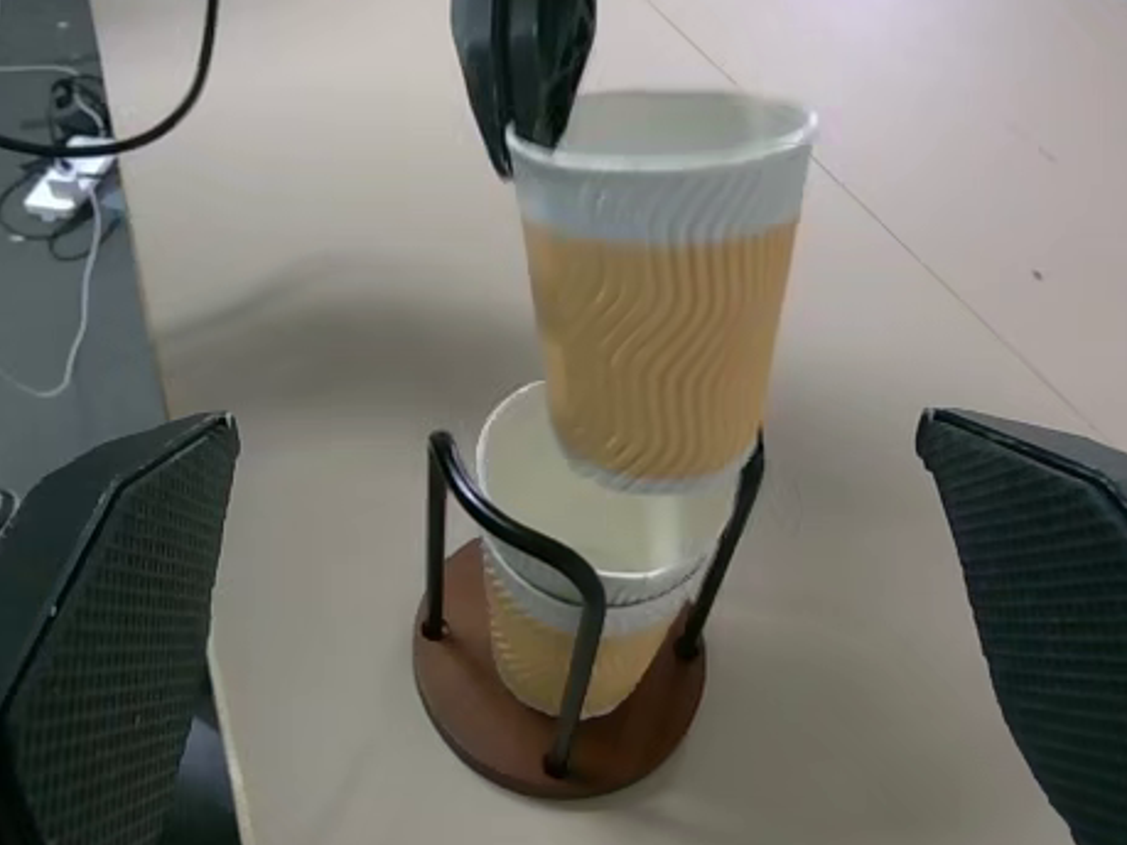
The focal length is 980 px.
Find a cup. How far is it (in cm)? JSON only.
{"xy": [661, 217], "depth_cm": 19.7}
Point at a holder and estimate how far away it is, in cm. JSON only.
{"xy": [497, 735], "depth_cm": 31.8}
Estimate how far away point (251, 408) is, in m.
0.422
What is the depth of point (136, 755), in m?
0.074
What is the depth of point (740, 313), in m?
0.213
